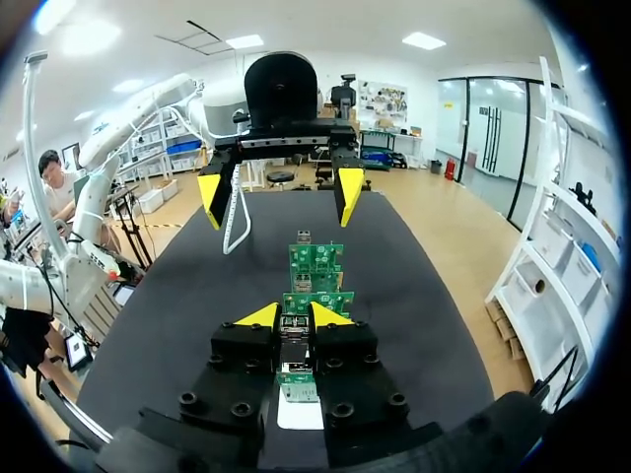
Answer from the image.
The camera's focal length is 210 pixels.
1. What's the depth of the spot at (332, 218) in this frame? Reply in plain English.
Roughly 0.60 metres.
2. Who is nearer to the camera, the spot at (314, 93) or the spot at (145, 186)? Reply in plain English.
Looks like the spot at (314, 93).
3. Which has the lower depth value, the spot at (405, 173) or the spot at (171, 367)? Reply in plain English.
The spot at (171, 367) is in front.
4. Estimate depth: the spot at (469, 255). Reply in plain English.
1.49 metres or so.
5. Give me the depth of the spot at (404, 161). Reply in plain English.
Estimated at 3.81 metres.
